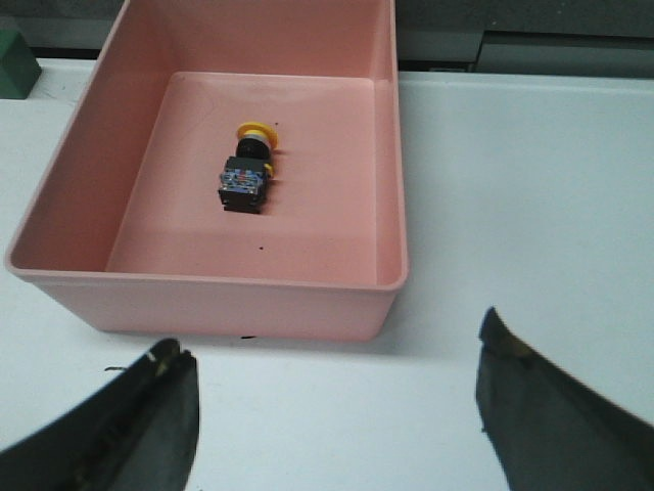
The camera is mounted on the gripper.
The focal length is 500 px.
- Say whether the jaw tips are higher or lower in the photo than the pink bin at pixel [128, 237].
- lower
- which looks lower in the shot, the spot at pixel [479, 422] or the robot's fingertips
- the spot at pixel [479, 422]
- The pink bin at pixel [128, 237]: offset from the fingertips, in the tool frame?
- left by 168 millimeters, then down by 80 millimeters, then forward by 294 millimeters
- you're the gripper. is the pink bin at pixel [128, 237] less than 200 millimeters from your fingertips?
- no
